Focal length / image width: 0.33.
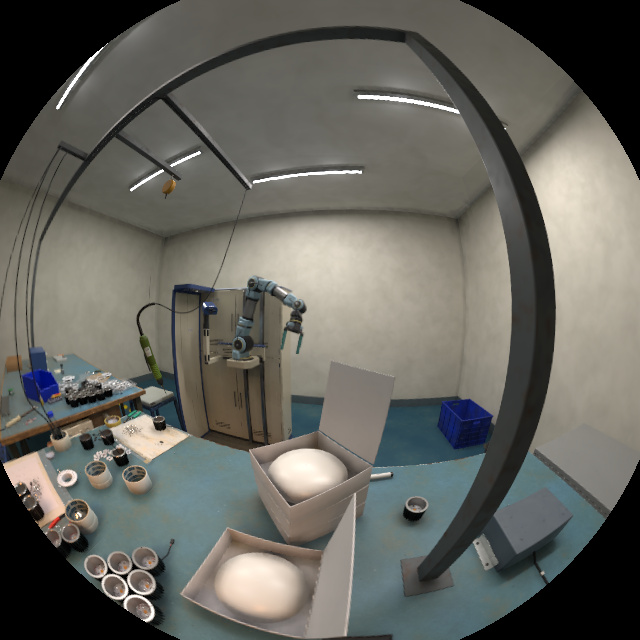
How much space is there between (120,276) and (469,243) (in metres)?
5.368

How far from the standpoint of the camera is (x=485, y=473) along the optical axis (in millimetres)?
144

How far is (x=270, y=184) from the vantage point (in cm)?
207.9

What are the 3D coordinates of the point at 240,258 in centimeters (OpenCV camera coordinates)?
(-121.4, -93.9, 296.4)

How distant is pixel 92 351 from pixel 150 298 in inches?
61.26

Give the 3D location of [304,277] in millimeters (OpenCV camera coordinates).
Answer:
(-211, -580, 2824)

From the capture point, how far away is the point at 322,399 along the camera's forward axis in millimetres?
2803

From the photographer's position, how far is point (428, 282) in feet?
8.468

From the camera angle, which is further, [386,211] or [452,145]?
[386,211]

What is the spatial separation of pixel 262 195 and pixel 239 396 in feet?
7.734

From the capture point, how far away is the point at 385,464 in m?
1.447

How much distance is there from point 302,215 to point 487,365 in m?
3.179

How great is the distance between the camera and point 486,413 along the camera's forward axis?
4.975 feet

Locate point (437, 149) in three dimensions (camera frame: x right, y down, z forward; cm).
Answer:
(106.7, -154.9, 124.9)

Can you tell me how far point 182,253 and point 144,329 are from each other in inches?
62.14

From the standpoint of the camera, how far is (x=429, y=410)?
2.429 metres

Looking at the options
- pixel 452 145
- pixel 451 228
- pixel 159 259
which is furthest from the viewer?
pixel 159 259

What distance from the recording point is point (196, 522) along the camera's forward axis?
10.55 inches

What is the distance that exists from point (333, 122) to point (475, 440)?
3.114 metres

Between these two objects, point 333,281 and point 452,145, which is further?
point 333,281

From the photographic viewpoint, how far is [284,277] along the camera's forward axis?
286.5 cm

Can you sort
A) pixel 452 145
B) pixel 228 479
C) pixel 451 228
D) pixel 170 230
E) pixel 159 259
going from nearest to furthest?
1. pixel 228 479
2. pixel 452 145
3. pixel 451 228
4. pixel 170 230
5. pixel 159 259

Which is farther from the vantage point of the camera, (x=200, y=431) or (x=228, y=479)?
(x=200, y=431)
